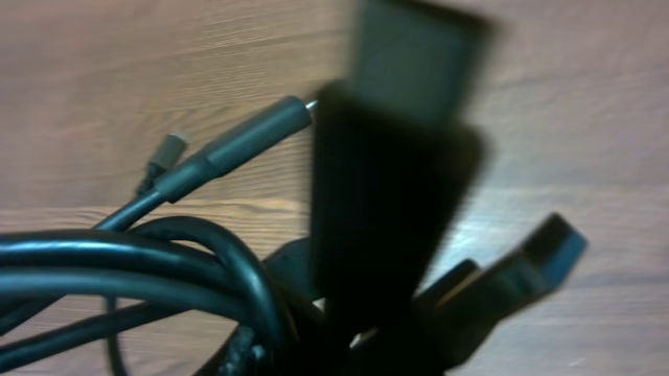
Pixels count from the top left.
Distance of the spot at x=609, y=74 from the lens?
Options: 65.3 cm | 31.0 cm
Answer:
31.0 cm
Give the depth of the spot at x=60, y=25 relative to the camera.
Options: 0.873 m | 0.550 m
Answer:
0.550 m
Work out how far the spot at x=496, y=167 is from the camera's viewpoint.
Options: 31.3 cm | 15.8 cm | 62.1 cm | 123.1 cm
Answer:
31.3 cm
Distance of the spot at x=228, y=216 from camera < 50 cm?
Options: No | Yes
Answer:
Yes
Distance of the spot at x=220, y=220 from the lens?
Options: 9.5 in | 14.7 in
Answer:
14.7 in
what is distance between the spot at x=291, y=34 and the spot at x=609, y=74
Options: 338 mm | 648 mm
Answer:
338 mm
